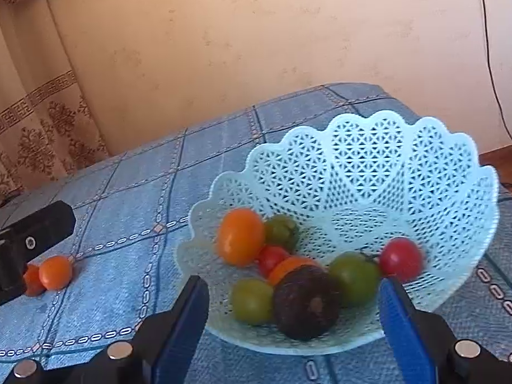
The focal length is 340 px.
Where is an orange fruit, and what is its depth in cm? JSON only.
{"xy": [239, 234], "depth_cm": 23.6}
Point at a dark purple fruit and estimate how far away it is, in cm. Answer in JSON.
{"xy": [308, 293], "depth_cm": 17.4}
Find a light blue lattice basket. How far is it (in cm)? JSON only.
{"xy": [361, 181], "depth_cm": 29.2}
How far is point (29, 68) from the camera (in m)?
0.842
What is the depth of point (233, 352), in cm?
20.8
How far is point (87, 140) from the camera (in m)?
1.050
